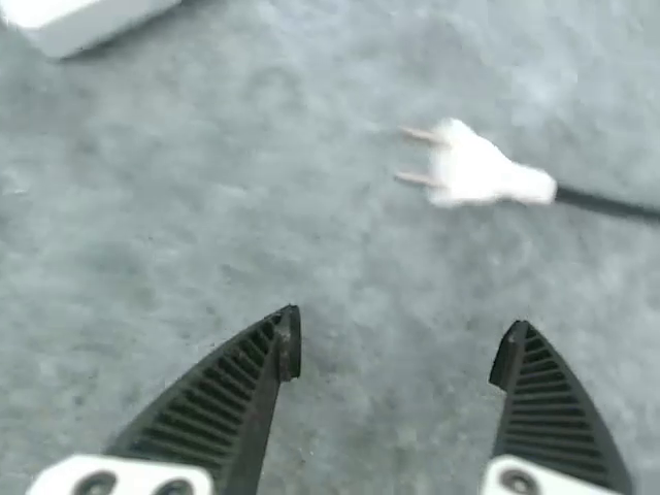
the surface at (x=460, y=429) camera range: 14.4 centimetres
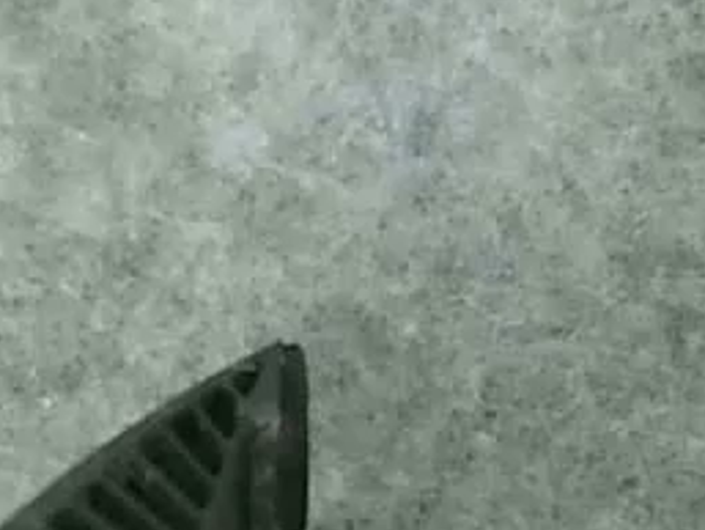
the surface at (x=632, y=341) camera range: 14.1 centimetres
